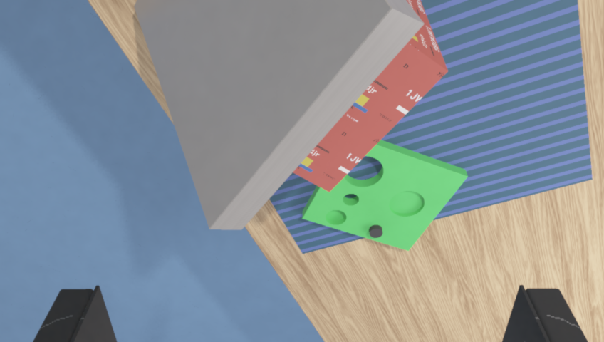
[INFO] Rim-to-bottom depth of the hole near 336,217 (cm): 0.7
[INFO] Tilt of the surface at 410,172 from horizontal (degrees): 0
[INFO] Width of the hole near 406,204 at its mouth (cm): 3.9
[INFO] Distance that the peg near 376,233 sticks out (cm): 0.6
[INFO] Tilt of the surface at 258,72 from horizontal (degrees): 61
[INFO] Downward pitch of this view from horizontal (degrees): 50
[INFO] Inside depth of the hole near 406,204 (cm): 0.5
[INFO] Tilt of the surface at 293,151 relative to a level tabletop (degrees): 29
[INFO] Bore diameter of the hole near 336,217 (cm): 2.4
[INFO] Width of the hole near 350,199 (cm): 1.8
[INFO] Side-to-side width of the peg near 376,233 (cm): 1.6
